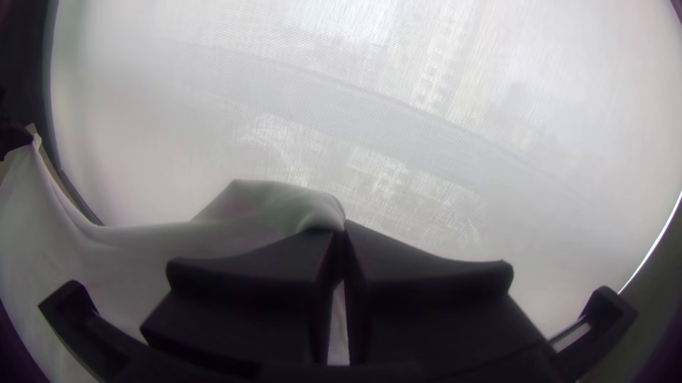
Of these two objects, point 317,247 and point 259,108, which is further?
point 259,108

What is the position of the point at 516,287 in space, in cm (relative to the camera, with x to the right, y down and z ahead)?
(28.6, 20.5, 28.4)

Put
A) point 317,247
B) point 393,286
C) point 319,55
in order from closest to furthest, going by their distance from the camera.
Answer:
point 393,286 → point 317,247 → point 319,55

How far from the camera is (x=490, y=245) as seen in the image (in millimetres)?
292

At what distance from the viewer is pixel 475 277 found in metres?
0.037

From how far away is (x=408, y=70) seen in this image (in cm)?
26.8

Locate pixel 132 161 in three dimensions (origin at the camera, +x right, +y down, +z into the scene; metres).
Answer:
(-0.371, -0.002, 0.314)

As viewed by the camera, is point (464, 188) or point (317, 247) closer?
point (317, 247)

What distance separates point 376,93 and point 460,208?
0.184 meters

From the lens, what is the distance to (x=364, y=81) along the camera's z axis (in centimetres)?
27.8

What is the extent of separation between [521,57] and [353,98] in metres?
0.236

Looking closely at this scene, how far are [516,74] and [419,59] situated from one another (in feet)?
0.450

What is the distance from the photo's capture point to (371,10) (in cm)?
25.7

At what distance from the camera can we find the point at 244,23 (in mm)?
276

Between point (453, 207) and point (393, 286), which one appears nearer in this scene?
point (393, 286)

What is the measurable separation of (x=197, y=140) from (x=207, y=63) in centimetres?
11.4

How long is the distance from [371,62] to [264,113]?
0.489ft

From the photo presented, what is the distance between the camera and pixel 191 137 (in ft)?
1.032

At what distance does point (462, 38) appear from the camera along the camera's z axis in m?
0.246

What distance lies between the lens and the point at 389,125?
28.5 cm

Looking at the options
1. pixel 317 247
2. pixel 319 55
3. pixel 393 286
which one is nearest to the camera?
pixel 393 286

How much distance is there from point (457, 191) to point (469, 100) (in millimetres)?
117

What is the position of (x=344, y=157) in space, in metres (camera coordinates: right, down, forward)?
(0.003, -0.006, 0.301)
